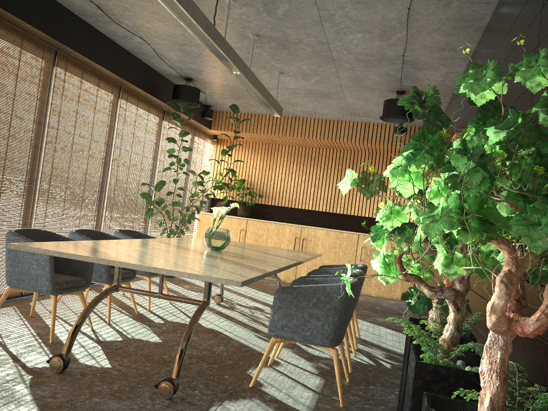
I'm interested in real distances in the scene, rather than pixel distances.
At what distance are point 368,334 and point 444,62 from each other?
3556 mm

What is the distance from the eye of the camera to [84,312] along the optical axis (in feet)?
12.2

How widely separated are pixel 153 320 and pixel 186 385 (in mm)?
1982

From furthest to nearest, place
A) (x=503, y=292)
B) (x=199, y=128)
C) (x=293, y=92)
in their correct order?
(x=199, y=128)
(x=293, y=92)
(x=503, y=292)

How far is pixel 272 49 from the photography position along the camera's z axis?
19.9ft

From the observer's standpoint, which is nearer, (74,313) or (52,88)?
(74,313)

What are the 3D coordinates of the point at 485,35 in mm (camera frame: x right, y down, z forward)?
(2077, -1677, 4670)

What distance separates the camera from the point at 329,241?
10.1 m

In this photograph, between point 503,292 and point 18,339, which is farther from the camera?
point 18,339

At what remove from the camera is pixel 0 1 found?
4672 millimetres

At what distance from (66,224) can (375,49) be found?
4.59 meters

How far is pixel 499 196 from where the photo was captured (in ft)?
4.70

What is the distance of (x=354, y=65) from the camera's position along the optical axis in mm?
6280

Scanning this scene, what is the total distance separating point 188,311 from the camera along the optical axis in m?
6.23

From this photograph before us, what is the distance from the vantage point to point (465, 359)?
209cm

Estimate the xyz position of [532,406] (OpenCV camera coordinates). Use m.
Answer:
(0.70, 0.55, 1.29)

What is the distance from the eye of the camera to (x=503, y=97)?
3471 millimetres

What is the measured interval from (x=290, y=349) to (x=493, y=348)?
3.95m

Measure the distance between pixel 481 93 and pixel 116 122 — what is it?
675cm

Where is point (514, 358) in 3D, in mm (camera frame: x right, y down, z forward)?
(1231, 784, 2434)

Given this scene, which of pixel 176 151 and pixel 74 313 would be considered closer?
pixel 74 313

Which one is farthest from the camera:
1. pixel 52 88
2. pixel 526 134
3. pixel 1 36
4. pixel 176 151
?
pixel 176 151

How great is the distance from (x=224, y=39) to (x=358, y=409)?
348 centimetres
